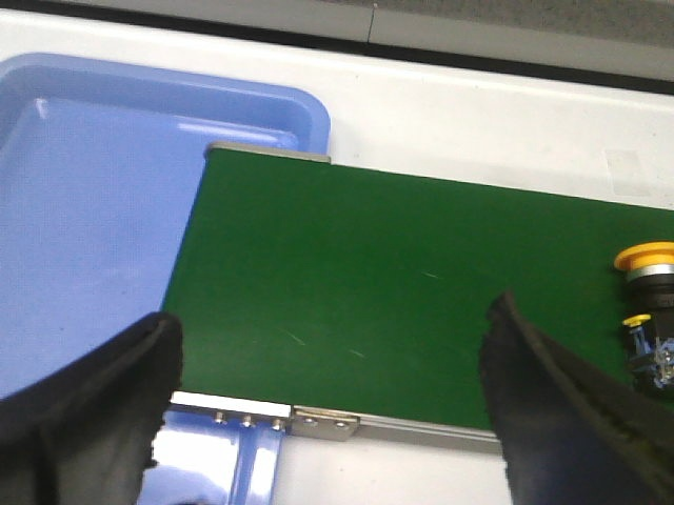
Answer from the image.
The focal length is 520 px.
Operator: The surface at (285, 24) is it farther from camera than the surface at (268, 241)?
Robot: yes
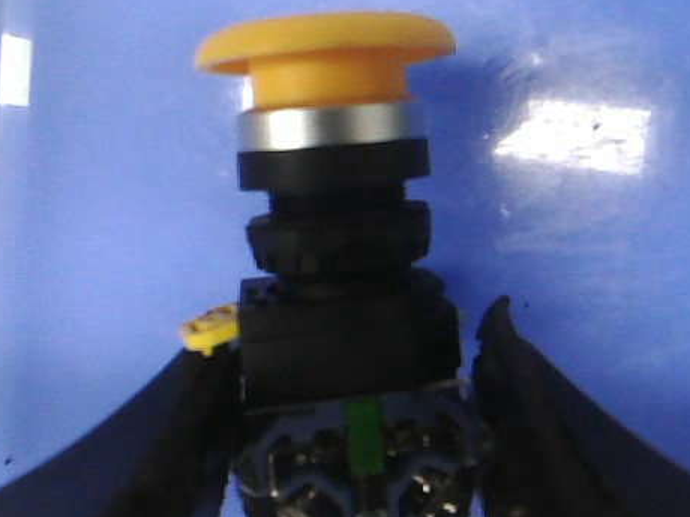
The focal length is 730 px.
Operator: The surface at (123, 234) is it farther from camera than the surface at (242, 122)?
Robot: yes
